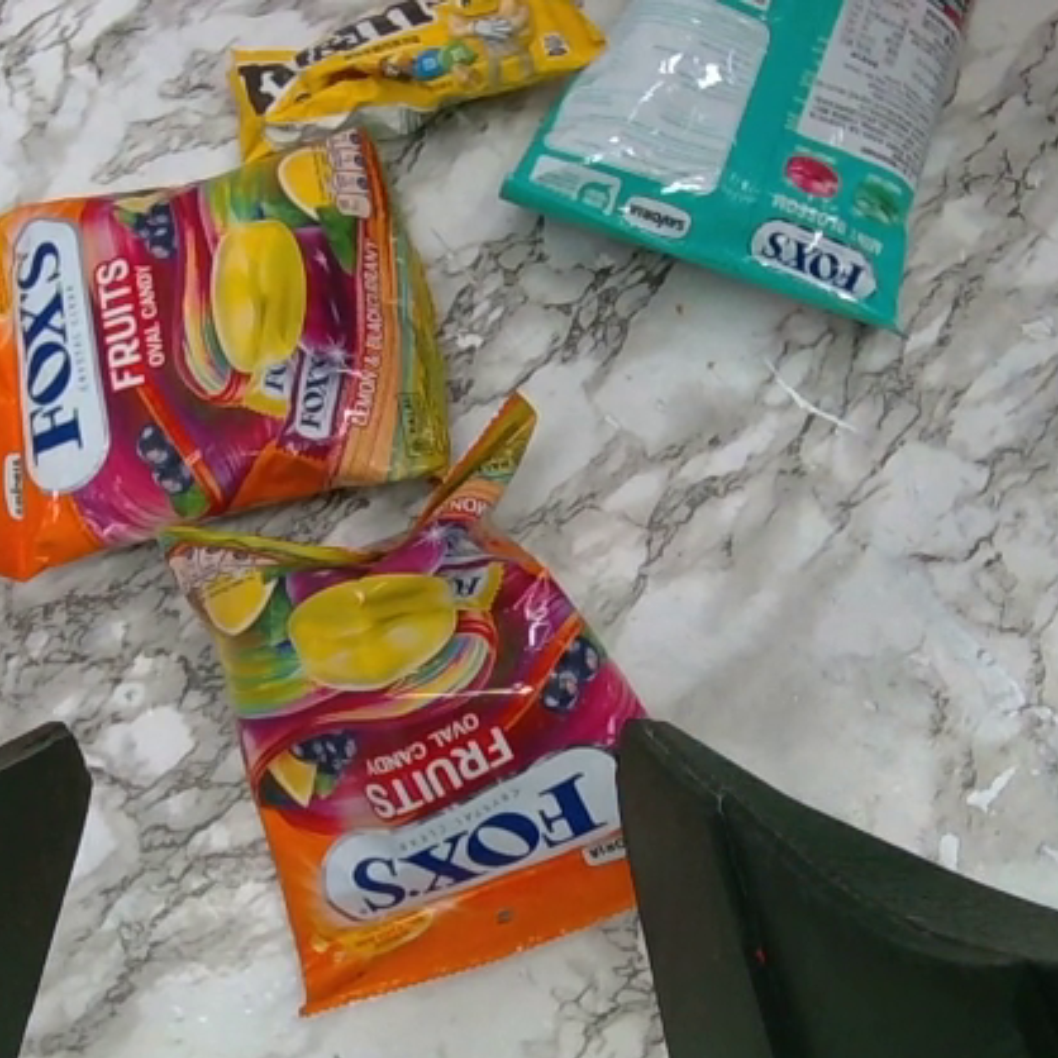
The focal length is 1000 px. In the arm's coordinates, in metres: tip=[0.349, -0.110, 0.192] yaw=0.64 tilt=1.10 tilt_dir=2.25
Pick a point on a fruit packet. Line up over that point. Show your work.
Fruit packet: at (429, 702)
Where the gripper would land: (402, 791)
Offset right in the image ≈ 0.007 m
Offset up in the image ≈ 0.023 m
Image right, in the arm's axes = (cos(yaw), sin(yaw)) = (cos(0.64), sin(0.64)) = (0.802, 0.597)
Image up, in the arm's axes = (-sin(yaw), cos(yaw)) = (-0.597, 0.802)
Move = offset right × image right + offset up × image up = 0.007 × (0.802, 0.597) + 0.023 × (-0.597, 0.802) = (-0.008, 0.023) m
Target = tip + move = (0.349, -0.110) + (-0.008, 0.023) = (0.341, -0.087) m
Length of the move = √((-0.008)² + 0.023²) = 0.024 m
Lined up already (within 0.02 m)? 0.024 ≥ 0.02, so no
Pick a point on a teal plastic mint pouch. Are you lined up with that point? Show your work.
Teal plastic mint pouch: at (745, 137)
Where the gripper would land: (402, 791)
Offset right in the image ≈ 0.111 m
Offset up in the image ≈ 0.206 m
Image right, in the arm's axes = (cos(yaw), sin(yaw)) = (cos(0.64), sin(0.64)) = (0.802, 0.597)
Image up, in the arm's axes = (-sin(yaw), cos(yaw)) = (-0.597, 0.802)
Move = offset right × image right + offset up × image up = 0.111 × (0.802, 0.597) + 0.206 × (-0.597, 0.802) = (-0.034, 0.231) m
Target = tip + move = (0.349, -0.110) + (-0.034, 0.231) = (0.315, 0.121) m
Length of the move = √((-0.034)² + 0.231²) = 0.233 m
Lined up (within 0.02 m)? 0.233 ≥ 0.02, so no
